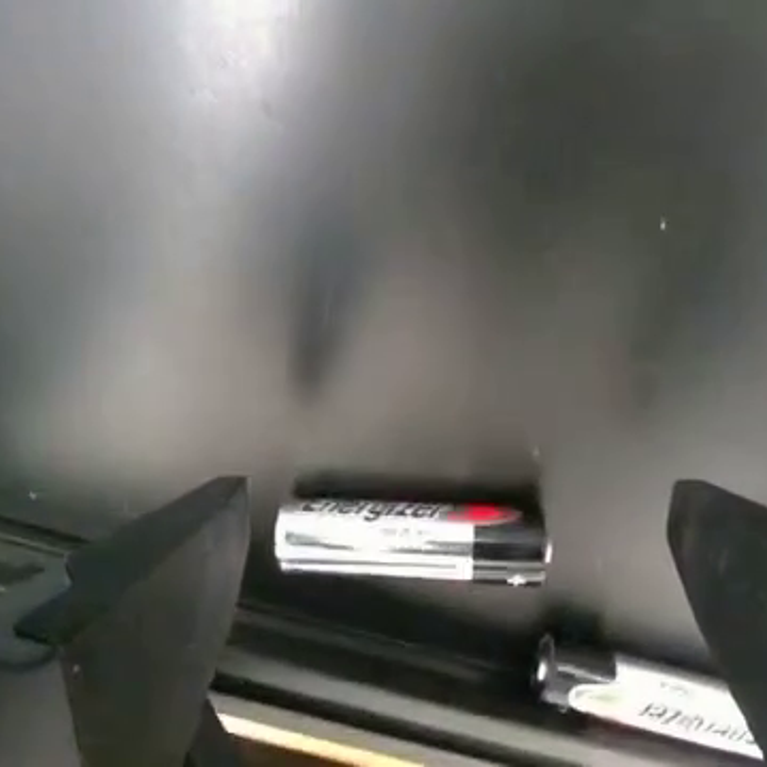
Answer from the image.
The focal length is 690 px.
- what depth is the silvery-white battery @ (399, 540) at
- 0.12 meters.
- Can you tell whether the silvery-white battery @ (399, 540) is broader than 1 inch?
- No.
